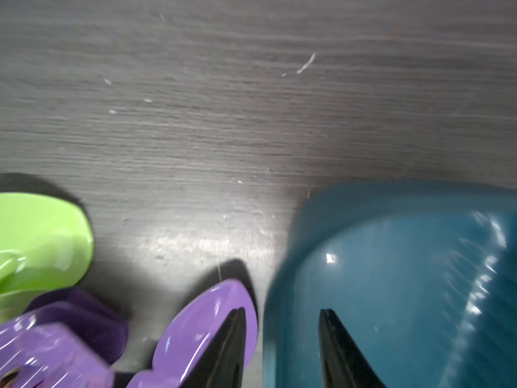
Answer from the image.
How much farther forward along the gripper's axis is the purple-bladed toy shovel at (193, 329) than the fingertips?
1.3 inches.
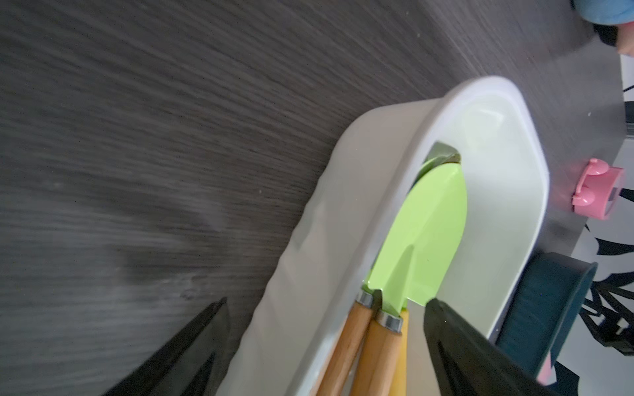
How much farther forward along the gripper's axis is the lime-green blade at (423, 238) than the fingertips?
2.6 inches.
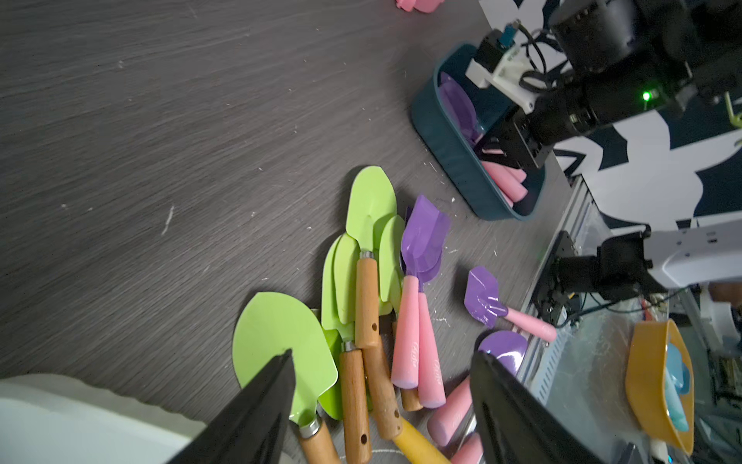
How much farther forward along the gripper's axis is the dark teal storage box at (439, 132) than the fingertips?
11.5 inches.
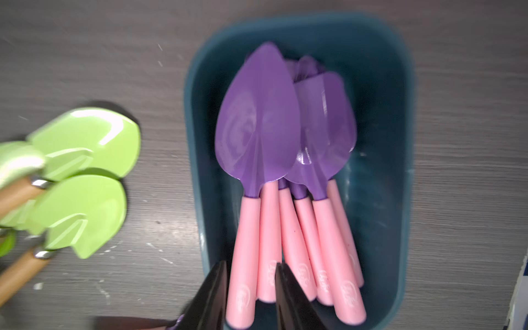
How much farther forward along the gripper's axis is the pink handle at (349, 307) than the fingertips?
1.2 inches.
